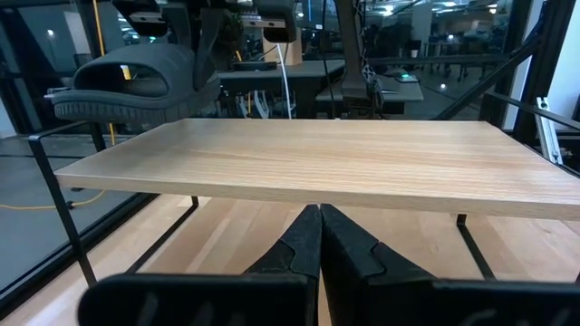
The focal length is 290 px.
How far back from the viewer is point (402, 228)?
43.1 cm

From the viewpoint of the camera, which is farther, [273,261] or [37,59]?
[37,59]

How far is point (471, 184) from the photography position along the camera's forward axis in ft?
0.672

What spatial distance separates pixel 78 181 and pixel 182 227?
0.233m

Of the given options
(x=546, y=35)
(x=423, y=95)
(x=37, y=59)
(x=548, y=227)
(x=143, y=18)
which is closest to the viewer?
(x=143, y=18)

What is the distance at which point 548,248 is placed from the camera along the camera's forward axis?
366mm

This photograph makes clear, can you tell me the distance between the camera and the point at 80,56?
317.2 cm

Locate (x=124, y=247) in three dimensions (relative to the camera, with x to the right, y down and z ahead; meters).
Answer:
(-0.241, 0.117, 0.417)

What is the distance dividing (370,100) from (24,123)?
14.851 ft

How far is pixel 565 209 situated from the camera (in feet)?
0.577

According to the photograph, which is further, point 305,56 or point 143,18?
point 305,56

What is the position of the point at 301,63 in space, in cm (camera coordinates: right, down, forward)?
(3.9, -47.4, 136.2)

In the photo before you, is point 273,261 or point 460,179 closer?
point 273,261

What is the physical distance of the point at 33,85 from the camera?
132.39 inches

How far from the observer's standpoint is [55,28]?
3148mm

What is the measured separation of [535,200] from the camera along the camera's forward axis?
0.585 ft

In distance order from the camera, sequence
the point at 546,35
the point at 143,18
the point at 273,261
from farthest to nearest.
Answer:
the point at 546,35 > the point at 143,18 > the point at 273,261

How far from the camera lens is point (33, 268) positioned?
357mm

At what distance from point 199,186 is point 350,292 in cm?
18.2

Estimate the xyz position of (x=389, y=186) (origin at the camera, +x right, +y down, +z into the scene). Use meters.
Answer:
(0.068, 0.015, 0.206)

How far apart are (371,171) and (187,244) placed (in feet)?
0.987

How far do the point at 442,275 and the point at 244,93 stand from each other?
107.3 cm

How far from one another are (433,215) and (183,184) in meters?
0.392
